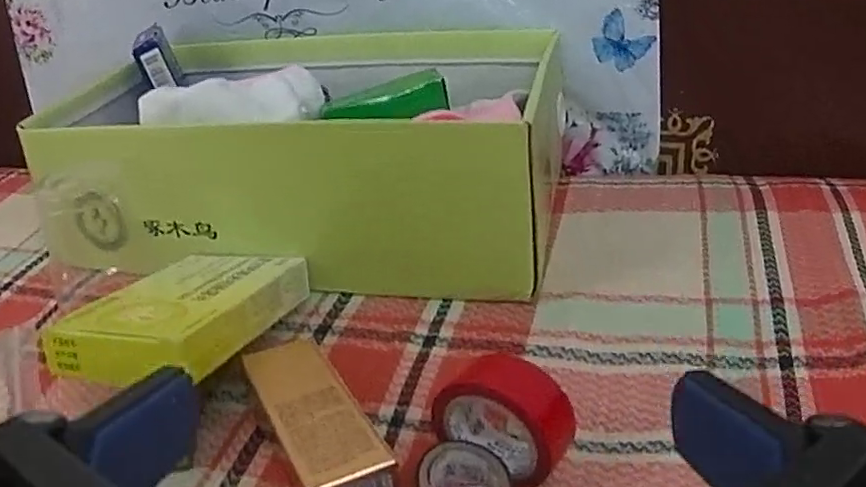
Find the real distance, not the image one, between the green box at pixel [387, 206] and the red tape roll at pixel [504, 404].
~0.127 m
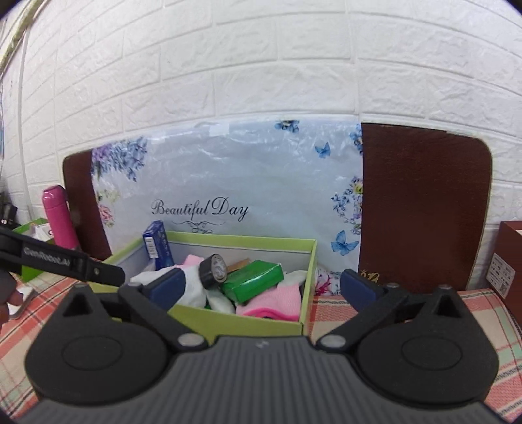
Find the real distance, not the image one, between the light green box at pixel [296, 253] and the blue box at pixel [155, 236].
~0.208 m
